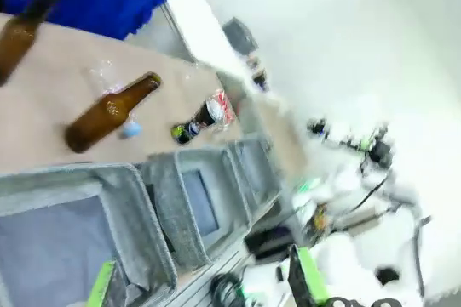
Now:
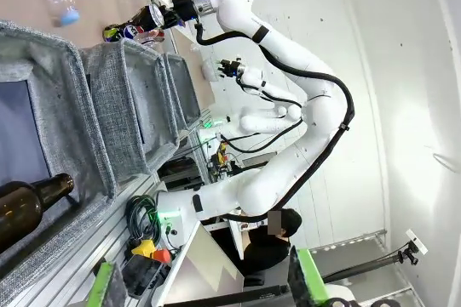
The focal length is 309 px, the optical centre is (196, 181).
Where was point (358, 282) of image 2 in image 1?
out of view
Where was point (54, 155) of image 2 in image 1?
[127, 254]
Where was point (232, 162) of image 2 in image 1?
[330, 224]
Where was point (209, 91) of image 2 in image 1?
[300, 154]
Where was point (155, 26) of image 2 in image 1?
[216, 122]
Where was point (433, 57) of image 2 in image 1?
out of view
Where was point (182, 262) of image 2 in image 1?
out of view
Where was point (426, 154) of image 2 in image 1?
out of view
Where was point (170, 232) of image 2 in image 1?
[256, 305]
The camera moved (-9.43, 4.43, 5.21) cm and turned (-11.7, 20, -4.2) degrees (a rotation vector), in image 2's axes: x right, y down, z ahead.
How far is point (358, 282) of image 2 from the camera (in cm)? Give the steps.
Match in image 1: out of view, so can't triangulate
Depth: about 299.1 cm
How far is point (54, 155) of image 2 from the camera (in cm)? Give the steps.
Match in image 1: (127, 254)
Lens distortion: too large to triangulate
Depth: about 37.9 cm
